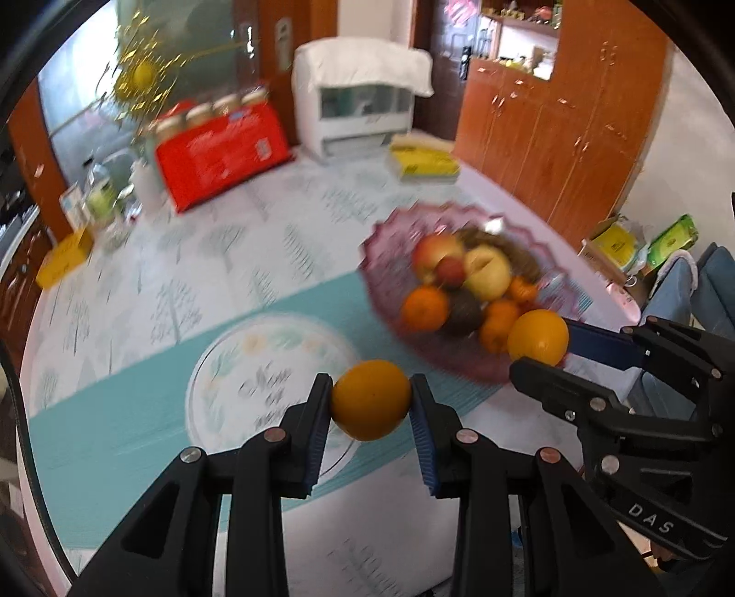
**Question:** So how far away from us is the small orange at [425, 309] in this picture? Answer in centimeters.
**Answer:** Roughly 25.7 cm.

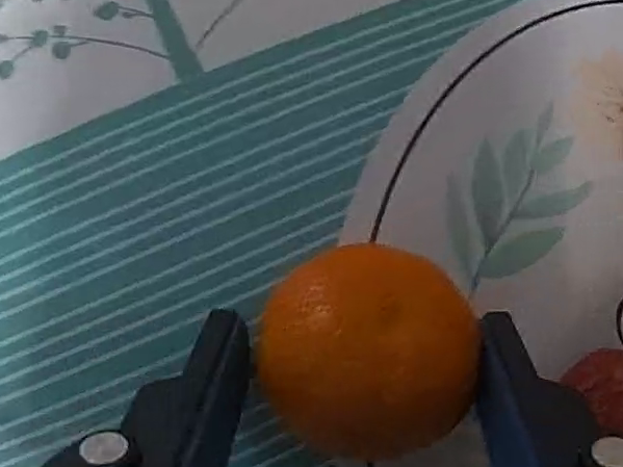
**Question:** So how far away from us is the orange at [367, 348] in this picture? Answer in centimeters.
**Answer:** Roughly 9.8 cm.

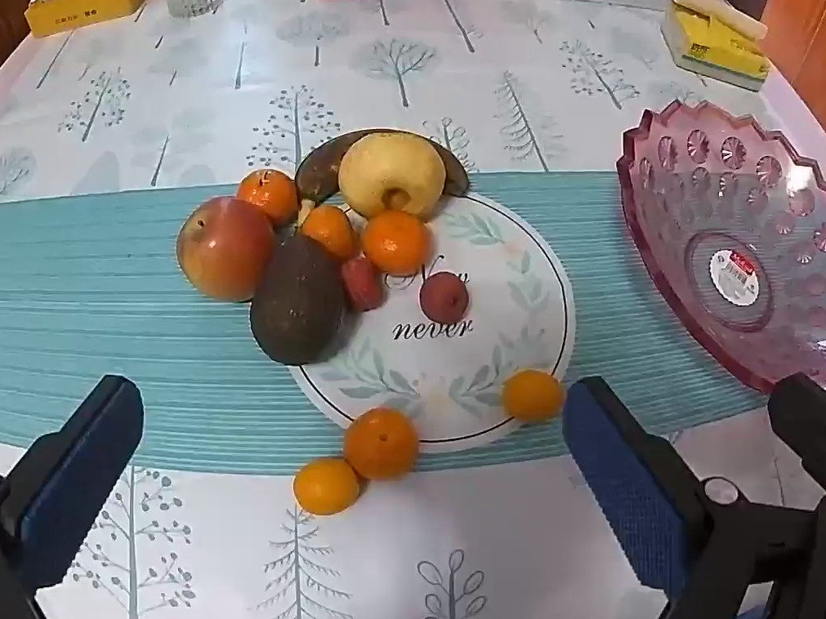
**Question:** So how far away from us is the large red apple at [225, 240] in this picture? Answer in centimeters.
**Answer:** Roughly 30.4 cm.

